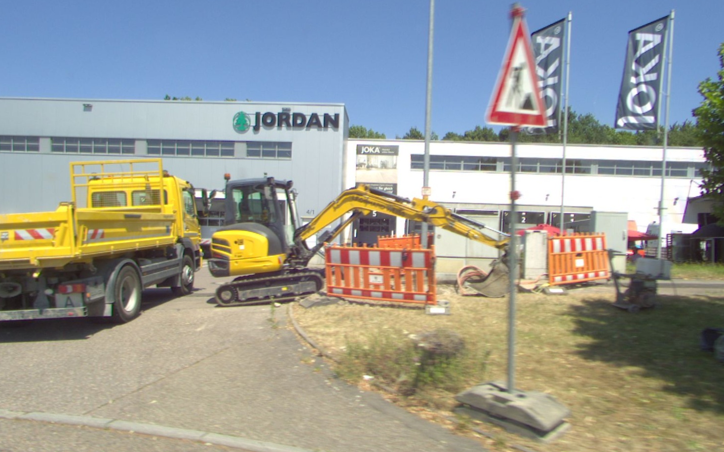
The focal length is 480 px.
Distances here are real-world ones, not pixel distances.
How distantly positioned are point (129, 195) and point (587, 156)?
37541 millimetres

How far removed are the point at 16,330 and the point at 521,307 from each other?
335 inches

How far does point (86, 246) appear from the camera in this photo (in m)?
6.92

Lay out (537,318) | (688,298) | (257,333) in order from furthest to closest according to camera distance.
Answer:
(688,298) > (537,318) > (257,333)

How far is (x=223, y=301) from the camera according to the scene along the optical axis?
31.0 ft

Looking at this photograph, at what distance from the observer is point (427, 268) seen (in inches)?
316

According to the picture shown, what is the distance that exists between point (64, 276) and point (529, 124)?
23.4ft

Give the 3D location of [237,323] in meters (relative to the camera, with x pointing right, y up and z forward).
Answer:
(-2.05, -1.54, 7.84)

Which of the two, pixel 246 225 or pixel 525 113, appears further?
pixel 246 225

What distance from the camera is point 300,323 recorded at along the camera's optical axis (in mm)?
7578

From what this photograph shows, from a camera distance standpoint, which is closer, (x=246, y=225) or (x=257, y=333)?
(x=257, y=333)

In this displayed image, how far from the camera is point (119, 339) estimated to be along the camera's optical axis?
6.91 metres

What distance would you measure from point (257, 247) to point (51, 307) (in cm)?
358

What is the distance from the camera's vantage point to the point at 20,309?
8.12 metres

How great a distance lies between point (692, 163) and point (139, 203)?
42.9 m

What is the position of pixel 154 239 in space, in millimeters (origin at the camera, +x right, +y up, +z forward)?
(-4095, -254, 9459)

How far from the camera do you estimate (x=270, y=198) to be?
971cm

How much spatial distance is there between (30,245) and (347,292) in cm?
498

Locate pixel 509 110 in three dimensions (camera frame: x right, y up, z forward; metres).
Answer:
(1.03, 0.78, 3.46)

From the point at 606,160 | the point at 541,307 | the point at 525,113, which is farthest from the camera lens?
the point at 606,160

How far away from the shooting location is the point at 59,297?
23.2 ft

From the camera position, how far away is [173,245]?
34.5 feet
